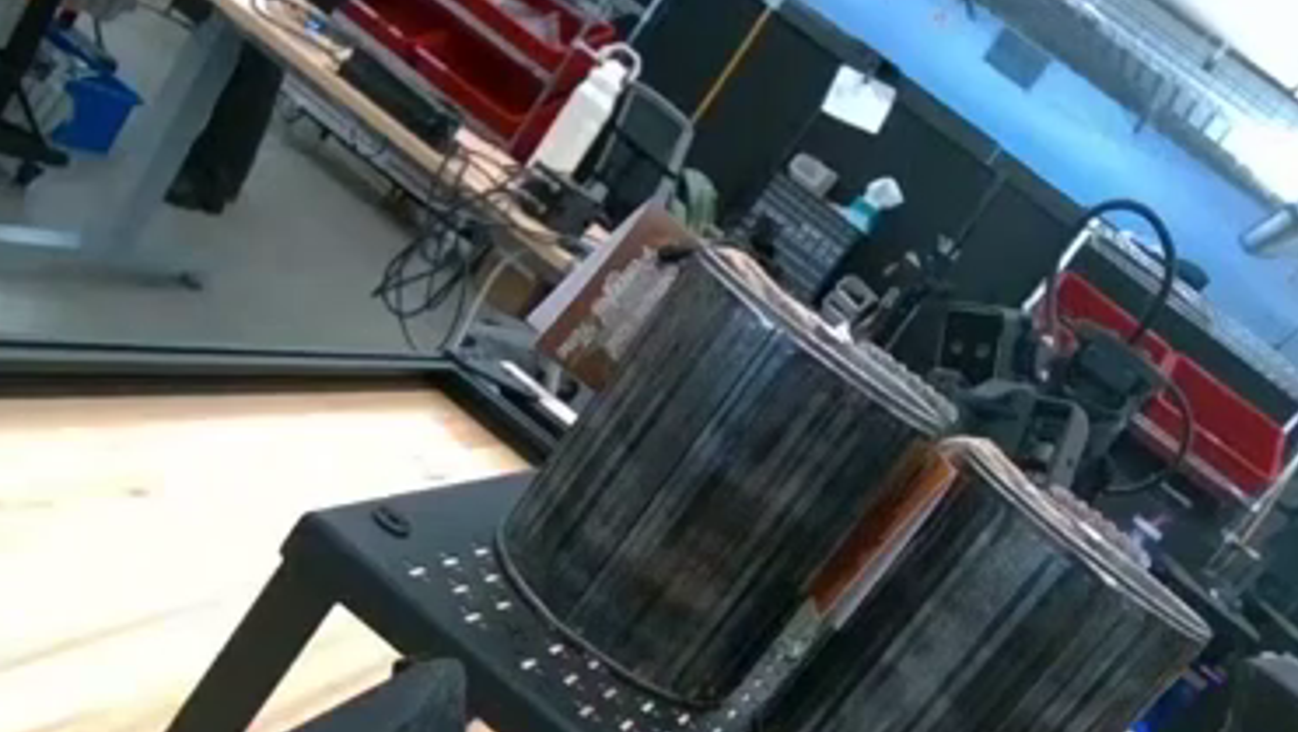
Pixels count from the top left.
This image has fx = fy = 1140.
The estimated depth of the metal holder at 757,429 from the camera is 25.6 centimetres.
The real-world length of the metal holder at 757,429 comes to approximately 9.4 centimetres.
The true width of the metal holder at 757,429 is 6.5 centimetres.
